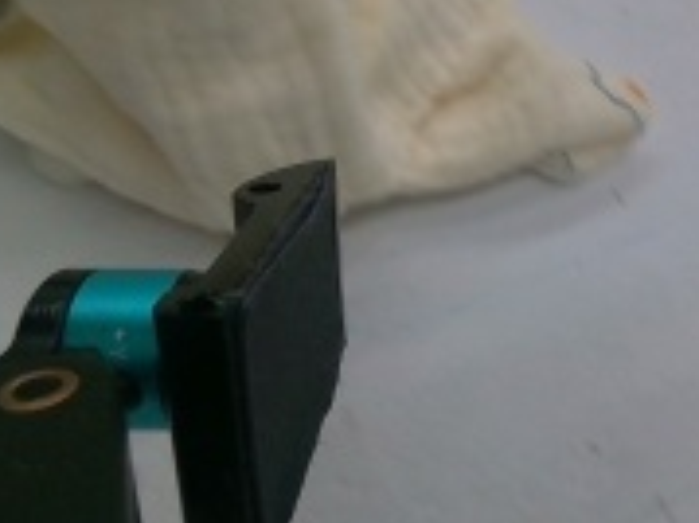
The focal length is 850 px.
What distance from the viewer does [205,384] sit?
0.076 meters

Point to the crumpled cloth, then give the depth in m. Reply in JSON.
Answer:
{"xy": [228, 29], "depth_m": 0.166}

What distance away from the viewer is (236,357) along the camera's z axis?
75 mm

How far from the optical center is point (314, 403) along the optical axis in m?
0.095

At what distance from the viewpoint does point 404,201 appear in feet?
0.679

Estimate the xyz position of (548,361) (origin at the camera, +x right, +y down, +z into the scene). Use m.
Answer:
(0.044, 0.022, 0.183)

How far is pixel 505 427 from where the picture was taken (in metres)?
0.176

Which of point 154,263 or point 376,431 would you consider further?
point 154,263

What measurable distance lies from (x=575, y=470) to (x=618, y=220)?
0.064 meters

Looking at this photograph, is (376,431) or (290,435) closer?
(290,435)

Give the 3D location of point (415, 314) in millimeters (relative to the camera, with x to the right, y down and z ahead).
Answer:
(15, 12, 190)

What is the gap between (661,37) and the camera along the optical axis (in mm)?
237

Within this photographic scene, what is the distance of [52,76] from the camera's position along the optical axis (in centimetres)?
19.0

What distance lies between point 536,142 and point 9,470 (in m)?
0.158

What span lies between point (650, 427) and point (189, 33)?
122mm

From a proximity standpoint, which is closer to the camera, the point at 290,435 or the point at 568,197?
the point at 290,435

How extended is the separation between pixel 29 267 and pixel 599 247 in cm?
12.8

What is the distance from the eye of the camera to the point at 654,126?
0.717 ft
